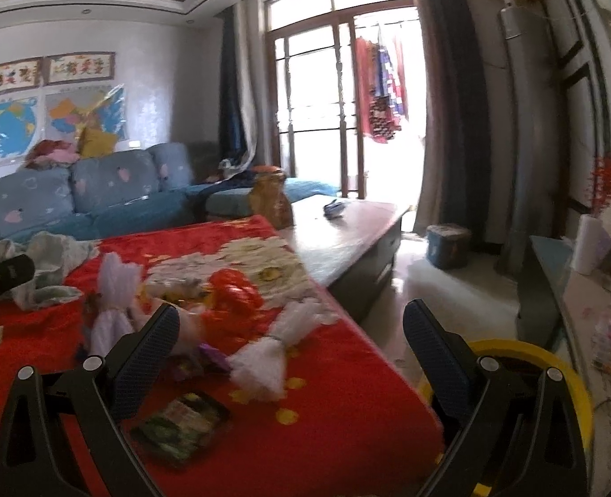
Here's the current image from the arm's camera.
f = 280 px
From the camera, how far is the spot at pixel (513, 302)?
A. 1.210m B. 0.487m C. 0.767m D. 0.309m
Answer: A
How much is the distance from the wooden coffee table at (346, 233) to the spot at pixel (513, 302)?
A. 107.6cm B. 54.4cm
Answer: A
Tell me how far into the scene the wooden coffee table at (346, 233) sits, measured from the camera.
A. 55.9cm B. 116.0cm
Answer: B
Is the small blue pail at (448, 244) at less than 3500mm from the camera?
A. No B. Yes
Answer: B
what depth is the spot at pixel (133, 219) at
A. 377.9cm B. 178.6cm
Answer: B
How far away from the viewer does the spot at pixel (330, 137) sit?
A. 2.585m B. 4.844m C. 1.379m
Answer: A
